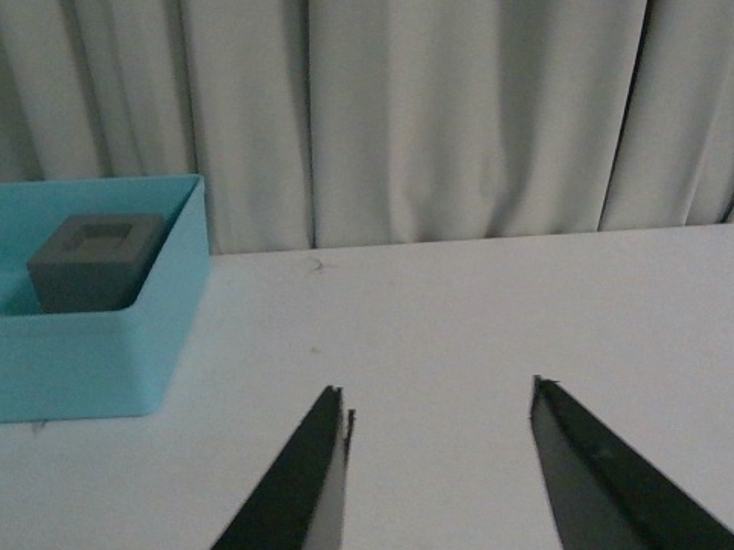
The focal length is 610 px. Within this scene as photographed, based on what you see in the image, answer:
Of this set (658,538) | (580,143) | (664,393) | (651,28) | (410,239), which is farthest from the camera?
(410,239)

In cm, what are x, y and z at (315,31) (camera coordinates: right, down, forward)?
(-4.5, -21.5, 52.7)

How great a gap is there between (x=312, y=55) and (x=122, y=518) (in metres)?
0.40

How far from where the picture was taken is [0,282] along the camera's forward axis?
24.03 inches

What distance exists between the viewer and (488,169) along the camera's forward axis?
63.5 centimetres

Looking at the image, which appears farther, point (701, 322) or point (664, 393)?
point (701, 322)

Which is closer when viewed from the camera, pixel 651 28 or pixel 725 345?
pixel 725 345

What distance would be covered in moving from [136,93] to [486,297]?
37.5 cm

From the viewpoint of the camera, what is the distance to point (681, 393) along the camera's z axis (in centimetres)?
46.9

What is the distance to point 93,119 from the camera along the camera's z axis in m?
0.57

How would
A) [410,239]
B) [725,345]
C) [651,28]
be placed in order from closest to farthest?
[725,345], [651,28], [410,239]

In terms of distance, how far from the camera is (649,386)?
476 millimetres

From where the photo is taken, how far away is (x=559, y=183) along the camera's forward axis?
648 millimetres

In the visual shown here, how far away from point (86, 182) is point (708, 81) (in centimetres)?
61.1

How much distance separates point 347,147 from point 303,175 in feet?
0.19

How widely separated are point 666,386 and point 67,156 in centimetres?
56.9

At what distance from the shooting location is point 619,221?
2.222ft

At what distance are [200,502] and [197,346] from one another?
0.533 feet

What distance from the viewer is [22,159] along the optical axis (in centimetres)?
59.2

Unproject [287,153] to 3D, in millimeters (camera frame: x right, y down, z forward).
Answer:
(-79, -121, 600)

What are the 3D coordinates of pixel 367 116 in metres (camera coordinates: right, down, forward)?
(0.001, -0.151, 0.575)

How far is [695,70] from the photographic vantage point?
22.73 inches

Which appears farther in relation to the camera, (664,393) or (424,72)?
(424,72)
